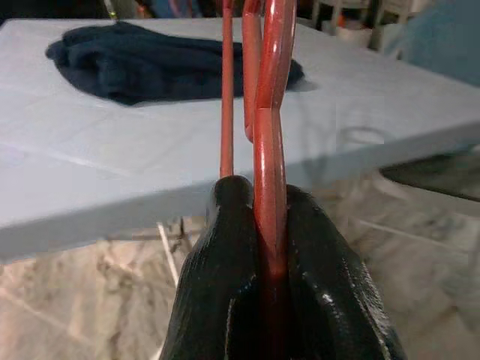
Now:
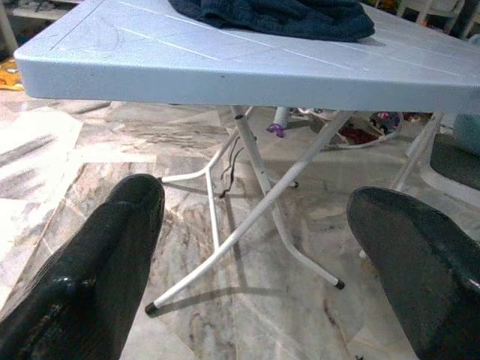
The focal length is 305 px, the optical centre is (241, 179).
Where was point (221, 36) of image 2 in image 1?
[129, 121]
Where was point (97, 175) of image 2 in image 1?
hidden
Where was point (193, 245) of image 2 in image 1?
[158, 305]
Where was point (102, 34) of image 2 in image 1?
out of view
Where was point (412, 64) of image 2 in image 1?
[351, 112]
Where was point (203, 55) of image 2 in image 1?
[109, 171]
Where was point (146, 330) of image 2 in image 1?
out of view
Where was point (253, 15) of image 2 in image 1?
[165, 81]
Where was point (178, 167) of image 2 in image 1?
hidden
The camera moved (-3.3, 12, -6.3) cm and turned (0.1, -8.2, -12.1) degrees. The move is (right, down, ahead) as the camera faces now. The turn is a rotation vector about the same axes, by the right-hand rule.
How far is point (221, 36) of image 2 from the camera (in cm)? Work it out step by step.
Same point in image 1: (129, 121)
Lens distortion: small
Without the rotation = (129, 121) rotated by (-0.1, 8.2, 12.1) degrees = (190, 107)
Shift in y = 107 − 36 = 71 px
Pixels from centre = 107 − 179 = -72 px
Depth = (focal length × move down − pixels from centre × move ahead) ÷ shift = (305 × 12 − (-72) × (-6.3)) ÷ 71 = (3660 − 453.6) ÷ 71 = 3206.4 ÷ 71 = 45.2 cm
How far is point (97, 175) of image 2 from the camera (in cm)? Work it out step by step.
Same point in image 1: hidden, so can't triangulate
Depth by eye ≈ 124.6 cm
